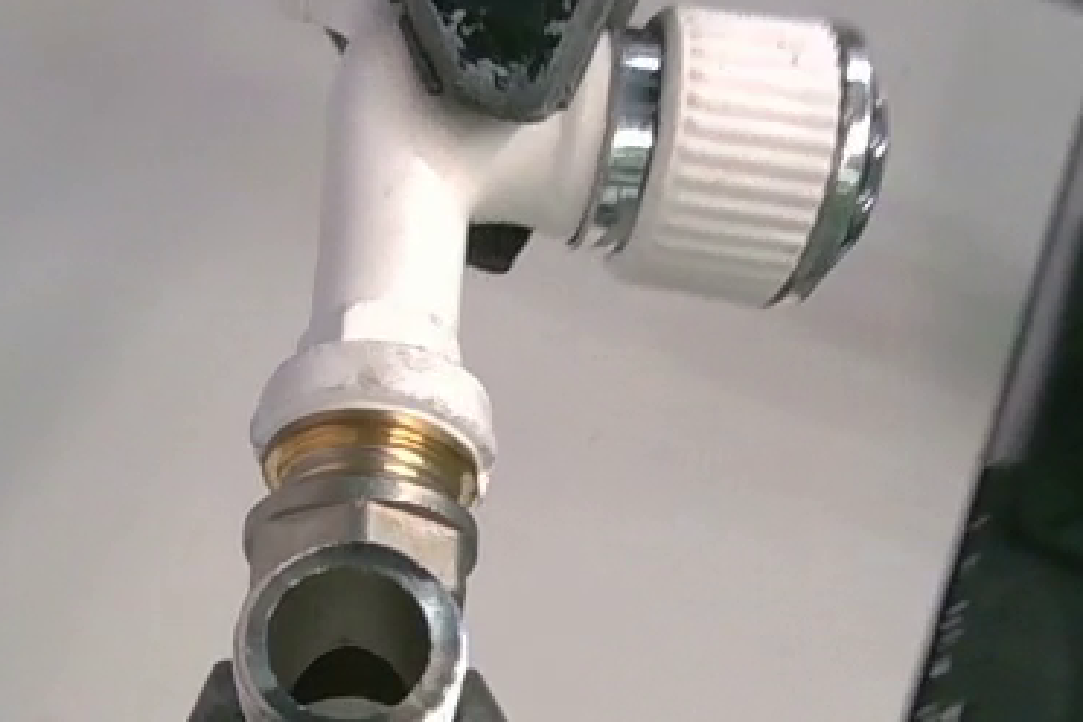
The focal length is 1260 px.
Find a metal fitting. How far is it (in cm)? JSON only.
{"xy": [356, 534], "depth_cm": 12.5}
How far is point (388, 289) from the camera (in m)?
0.146
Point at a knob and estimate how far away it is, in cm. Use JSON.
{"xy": [743, 149], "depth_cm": 15.8}
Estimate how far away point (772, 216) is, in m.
0.160
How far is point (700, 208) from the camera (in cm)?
16.1
